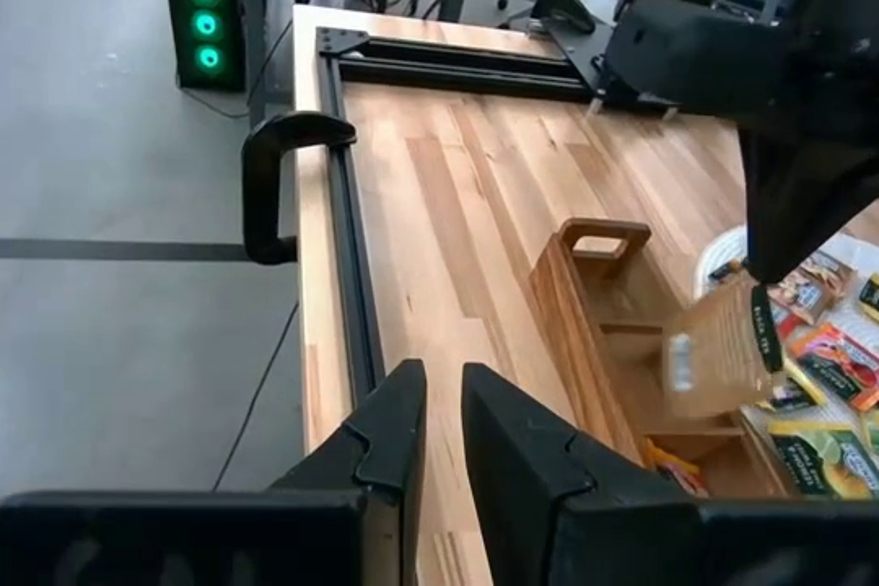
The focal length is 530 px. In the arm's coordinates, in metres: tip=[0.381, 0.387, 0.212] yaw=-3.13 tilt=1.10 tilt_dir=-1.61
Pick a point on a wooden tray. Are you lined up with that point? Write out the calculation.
Wooden tray: pixel (603, 295)
Where the gripper would land if lowered vertically: below the picture
Error right in the picture ≈ 0.166 m
Error up in the picture ≈ 0.228 m
Picture right, in the arm's axes = (cos(yaw), sin(yaw)) = (cos(-3.13), sin(-3.13)) = (-1.000, -0.012)
Picture up, in the arm's axes = (-sin(yaw), cos(yaw)) = (0.012, -1.000)
Move = error right × picture right + error up × picture up = 0.166 × (-1.000, -0.012) + 0.228 × (0.012, -1.000) = (-0.163, -0.230) m
Target = tip + move = (0.381, 0.387) + (-0.163, -0.230) = (0.218, 0.157) m
Distance to move = √((-0.163)² + (-0.230)²) = 0.282 m
Lined up (within 0.02 m)? 0.282 ≥ 0.02, so no
